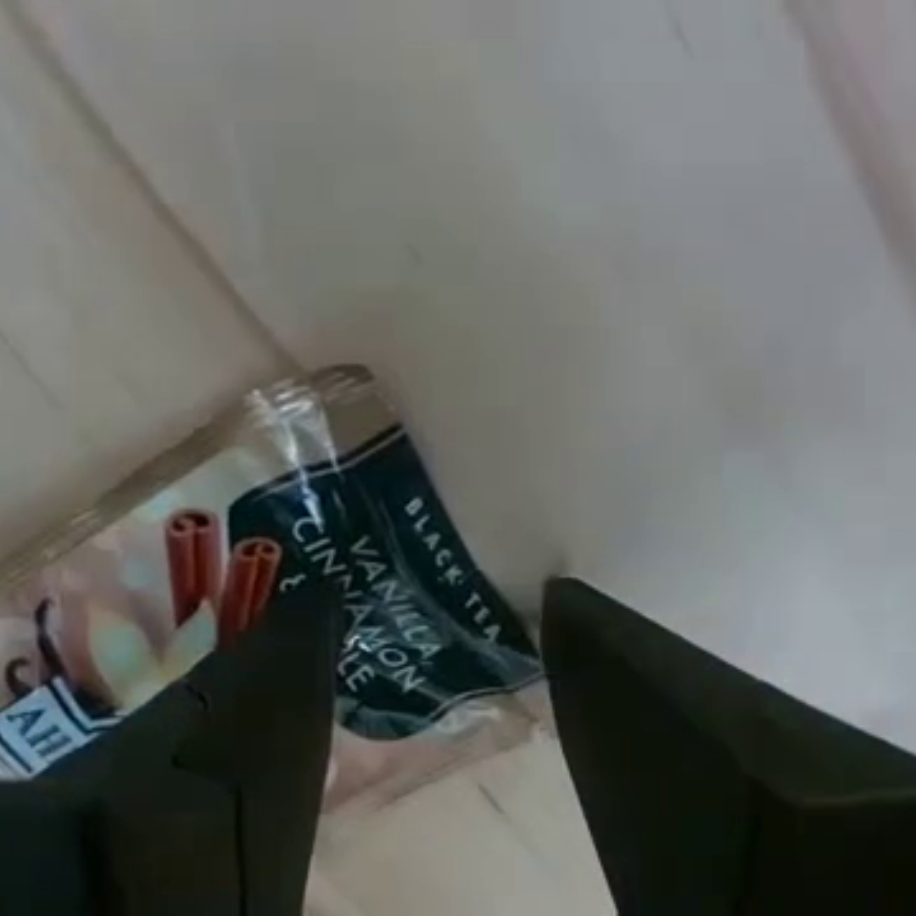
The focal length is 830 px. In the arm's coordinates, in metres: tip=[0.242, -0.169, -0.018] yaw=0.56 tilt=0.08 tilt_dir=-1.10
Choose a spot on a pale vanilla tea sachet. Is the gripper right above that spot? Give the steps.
Pale vanilla tea sachet: pixel (217, 611)
Spot straight below the gripper: (437, 604)
Error right in the image ≈ -0.027 m
Error up in the image ≈ 0.004 m
Image right, in the arm's axes = (cos(yaw), sin(yaw)) = (cos(0.56), sin(0.56)) = (0.847, 0.531)
Image up, in the arm's axes = (-sin(yaw), cos(yaw)) = (-0.531, 0.847)
Move = error right · image right + error up · image up = -0.027 · (0.847, 0.531) + 0.004 · (-0.531, 0.847) = (-0.025, -0.011) m
Target = tip + move = (0.242, -0.169) + (-0.025, -0.011) = (0.217, -0.180) m
Length of the move = √((-0.025)² + (-0.011)²) = 0.027 m
Lined up (within 0.02 m)? 0.027 ≥ 0.02, so no
